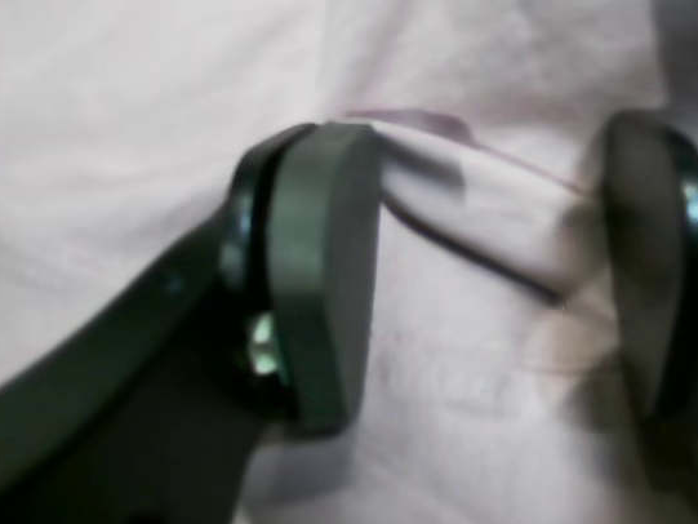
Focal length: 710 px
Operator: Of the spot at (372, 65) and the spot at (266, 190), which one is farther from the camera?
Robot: The spot at (372, 65).
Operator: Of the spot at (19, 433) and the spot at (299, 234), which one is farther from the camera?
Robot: The spot at (299, 234).
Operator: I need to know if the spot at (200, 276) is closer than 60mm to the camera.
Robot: No.
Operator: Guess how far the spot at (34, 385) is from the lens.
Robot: About 72mm.
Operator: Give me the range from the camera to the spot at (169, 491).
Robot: About 77mm.
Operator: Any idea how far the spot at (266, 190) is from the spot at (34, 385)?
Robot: About 33mm.
